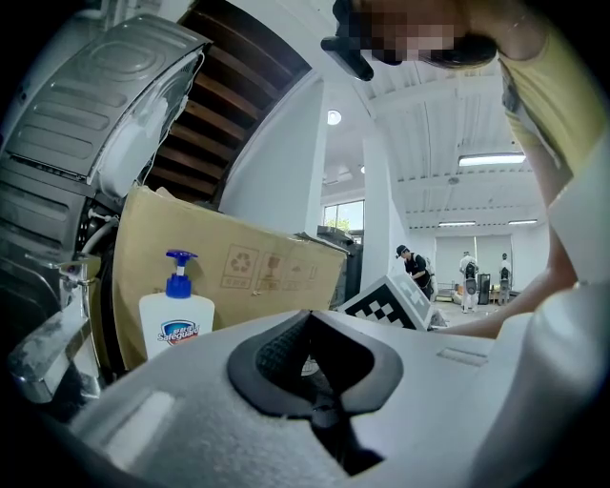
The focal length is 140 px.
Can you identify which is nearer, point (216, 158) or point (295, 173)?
point (295, 173)

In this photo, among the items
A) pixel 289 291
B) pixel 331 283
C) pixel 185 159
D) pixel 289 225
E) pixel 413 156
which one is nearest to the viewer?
pixel 289 291

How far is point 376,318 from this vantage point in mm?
122

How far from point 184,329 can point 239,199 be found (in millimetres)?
1449

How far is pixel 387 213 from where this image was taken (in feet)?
4.02

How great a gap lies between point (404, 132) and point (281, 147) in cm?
178.3

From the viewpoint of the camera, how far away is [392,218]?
4.203ft

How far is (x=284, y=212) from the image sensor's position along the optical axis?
804 mm

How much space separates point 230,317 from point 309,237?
214mm

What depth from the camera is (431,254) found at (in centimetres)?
414.4

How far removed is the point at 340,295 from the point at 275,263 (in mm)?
1011

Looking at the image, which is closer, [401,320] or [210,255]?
[401,320]

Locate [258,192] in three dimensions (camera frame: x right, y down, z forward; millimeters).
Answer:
(-385, -398, 1090)

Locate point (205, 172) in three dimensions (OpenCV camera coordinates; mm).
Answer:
(-1182, -802, 1384)

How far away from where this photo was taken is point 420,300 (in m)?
0.13

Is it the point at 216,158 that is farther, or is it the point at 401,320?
the point at 216,158

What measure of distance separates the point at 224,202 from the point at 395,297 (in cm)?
211.2

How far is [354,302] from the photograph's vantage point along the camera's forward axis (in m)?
0.14

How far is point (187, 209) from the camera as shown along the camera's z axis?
0.490 ft

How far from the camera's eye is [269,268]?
24.8cm

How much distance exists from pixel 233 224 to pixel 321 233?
31.35 inches

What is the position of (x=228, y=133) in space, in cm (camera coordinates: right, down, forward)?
(-80.4, -110.6, 116.4)

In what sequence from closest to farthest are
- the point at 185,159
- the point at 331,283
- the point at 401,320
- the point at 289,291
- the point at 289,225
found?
the point at 401,320
the point at 289,291
the point at 331,283
the point at 289,225
the point at 185,159
